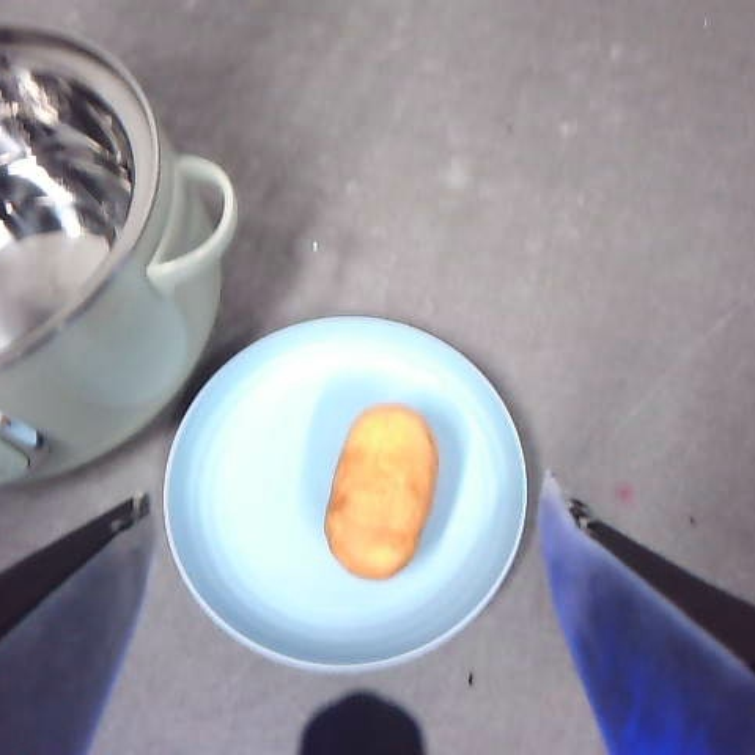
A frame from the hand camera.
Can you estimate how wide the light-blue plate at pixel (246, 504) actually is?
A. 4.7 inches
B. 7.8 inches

B

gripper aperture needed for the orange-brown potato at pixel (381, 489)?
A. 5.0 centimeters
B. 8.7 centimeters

A

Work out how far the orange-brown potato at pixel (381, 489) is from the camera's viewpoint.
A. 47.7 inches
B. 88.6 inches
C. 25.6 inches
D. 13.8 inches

D

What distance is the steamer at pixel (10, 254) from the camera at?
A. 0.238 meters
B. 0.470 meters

B

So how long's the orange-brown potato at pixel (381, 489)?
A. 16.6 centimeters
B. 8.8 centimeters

B

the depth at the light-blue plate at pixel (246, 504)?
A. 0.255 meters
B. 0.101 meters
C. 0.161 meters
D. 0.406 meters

D

